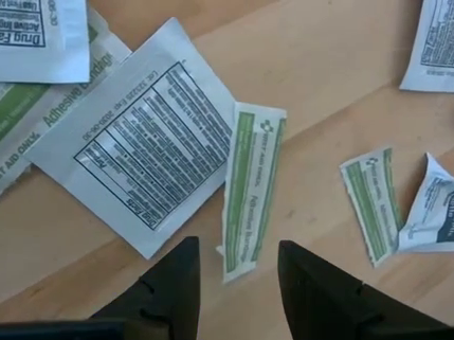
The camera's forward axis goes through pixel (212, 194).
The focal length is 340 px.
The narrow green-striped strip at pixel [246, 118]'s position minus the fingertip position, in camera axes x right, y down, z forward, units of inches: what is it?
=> [0.0, -1.7, 0.2]
